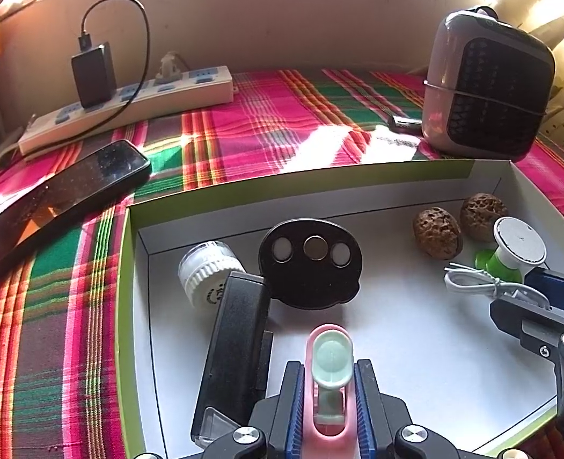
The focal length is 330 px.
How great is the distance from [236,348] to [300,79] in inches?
15.04

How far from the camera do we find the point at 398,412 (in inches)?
3.05

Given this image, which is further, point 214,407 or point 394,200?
point 394,200

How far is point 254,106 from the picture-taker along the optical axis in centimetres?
32.8

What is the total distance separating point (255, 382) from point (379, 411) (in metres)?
0.04

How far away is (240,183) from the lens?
159 mm

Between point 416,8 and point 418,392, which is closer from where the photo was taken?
point 418,392

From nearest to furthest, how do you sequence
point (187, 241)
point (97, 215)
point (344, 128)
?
1. point (187, 241)
2. point (97, 215)
3. point (344, 128)

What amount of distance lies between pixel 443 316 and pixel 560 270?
0.10m

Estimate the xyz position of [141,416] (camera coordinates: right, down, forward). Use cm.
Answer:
(-5.0, 6.0, 9.2)

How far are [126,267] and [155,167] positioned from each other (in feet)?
0.44

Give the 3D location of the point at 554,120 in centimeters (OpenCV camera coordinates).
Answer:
(56.4, -27.0, 50.7)

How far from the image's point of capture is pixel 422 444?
62mm

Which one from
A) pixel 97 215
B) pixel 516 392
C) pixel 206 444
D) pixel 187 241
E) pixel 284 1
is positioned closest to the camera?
pixel 206 444

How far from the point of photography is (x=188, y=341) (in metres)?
0.14

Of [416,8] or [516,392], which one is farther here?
[416,8]

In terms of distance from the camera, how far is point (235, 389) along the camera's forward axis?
9.5 cm

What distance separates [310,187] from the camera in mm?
170

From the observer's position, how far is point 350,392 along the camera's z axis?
9.6 centimetres

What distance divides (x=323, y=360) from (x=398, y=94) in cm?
37.6

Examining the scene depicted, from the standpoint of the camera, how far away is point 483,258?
164mm

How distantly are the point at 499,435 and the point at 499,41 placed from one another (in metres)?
0.27

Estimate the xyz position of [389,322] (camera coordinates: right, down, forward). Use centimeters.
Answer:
(4.9, 4.2, 14.1)
